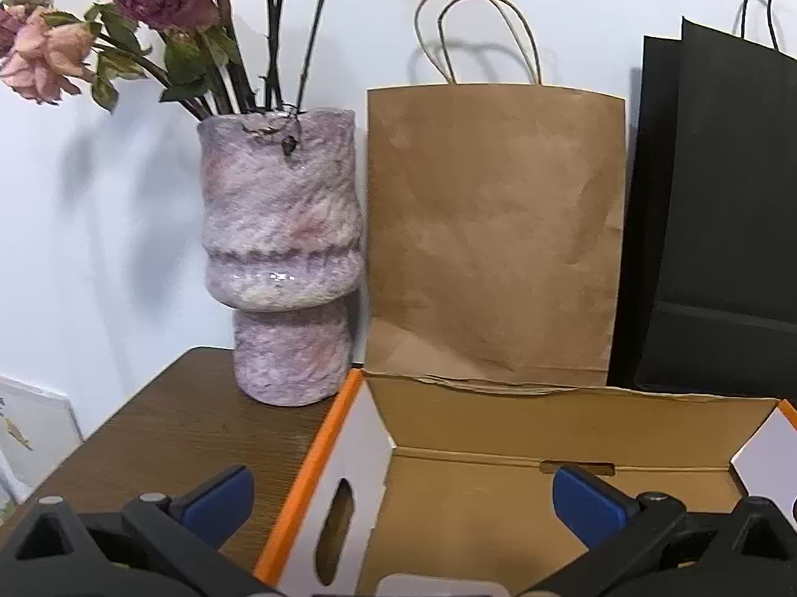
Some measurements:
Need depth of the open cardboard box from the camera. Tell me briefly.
Its depth is about 311 mm.
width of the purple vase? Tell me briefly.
It measures about 127 mm.
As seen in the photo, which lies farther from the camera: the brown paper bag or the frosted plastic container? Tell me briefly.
The brown paper bag, it's more distant.
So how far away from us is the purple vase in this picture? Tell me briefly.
325 mm or so.
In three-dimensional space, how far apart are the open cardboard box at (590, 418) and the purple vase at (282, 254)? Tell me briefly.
Roughly 248 mm.
